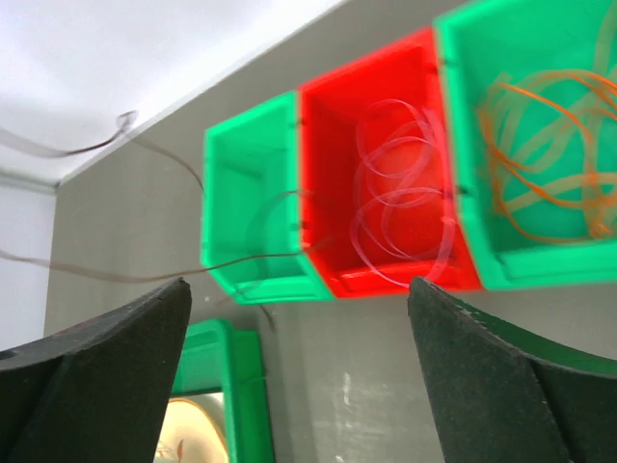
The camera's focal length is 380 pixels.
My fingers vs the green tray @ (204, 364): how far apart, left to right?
12.2 centimeters to the left

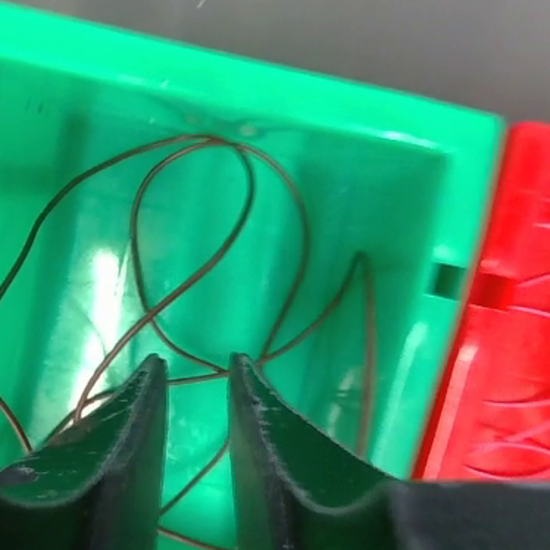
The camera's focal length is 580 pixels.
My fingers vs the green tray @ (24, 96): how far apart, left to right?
4.1 centimeters to the left

